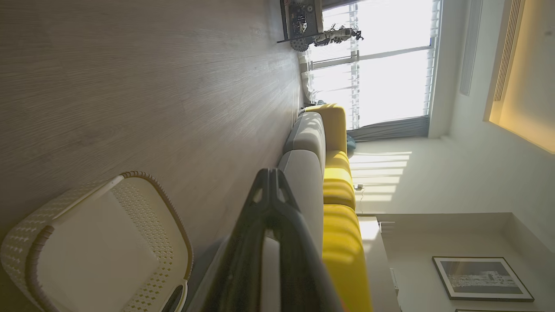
1. Tell me: the spot at pixel <228, 39> or the spot at pixel <337, 73>, which is nearer the camera? Answer in a sentence.
Of the spot at pixel <228, 39> and the spot at pixel <337, 73>, the one in front from the camera's view is the spot at pixel <228, 39>.
2. Tell me: the spot at pixel <491, 298> or the spot at pixel <406, 60>, which is nearer the camera? Answer in a sentence.
Of the spot at pixel <491, 298> and the spot at pixel <406, 60>, the one in front from the camera's view is the spot at pixel <491, 298>.
3. Tell me: the spot at pixel <497, 204> or the spot at pixel <204, 103>, which is nearer the camera? Answer in a sentence.
Of the spot at pixel <497, 204> and the spot at pixel <204, 103>, the one in front from the camera's view is the spot at pixel <204, 103>.
4. What depth does the camera see the spot at pixel <359, 47> at? Answer in a sentence.
From the look of it, the spot at pixel <359, 47> is 11.3 ft from the camera.
5. Distance from the spot at pixel <204, 103> to the spot at pixel <337, 73>? Answer in a sentence.
The 3D distance between the spot at pixel <337, 73> and the spot at pixel <204, 103> comes to 10.9 ft.
